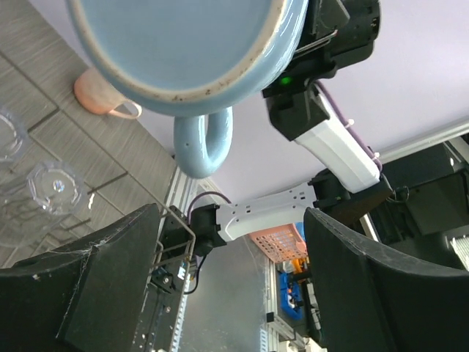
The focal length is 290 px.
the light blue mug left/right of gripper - Left.
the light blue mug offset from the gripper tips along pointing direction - 2.2 centimetres.
